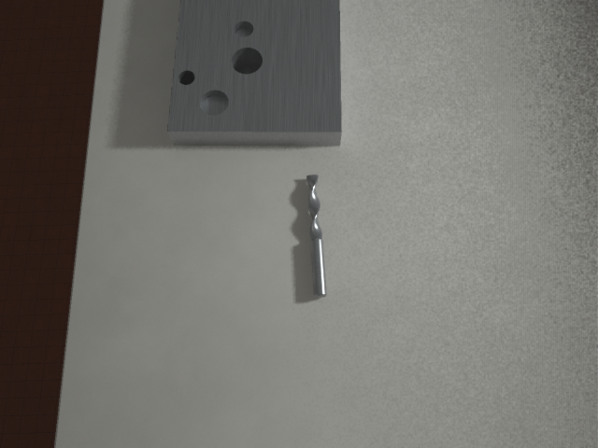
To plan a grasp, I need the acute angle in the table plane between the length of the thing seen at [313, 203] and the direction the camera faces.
0°

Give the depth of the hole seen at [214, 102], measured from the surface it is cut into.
0.3 inches

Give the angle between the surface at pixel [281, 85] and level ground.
0°

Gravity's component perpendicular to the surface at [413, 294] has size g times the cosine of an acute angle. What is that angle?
0°

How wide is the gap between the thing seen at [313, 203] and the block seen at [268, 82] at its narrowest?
1.2 inches

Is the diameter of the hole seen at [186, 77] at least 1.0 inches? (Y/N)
N

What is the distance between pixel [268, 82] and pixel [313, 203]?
4.4 inches

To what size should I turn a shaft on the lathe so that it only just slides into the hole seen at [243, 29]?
0.7 inches

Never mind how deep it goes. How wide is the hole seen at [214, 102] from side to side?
1.0 inches

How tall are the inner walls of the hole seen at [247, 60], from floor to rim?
0.9 inches

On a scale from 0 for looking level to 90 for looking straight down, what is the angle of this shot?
71°

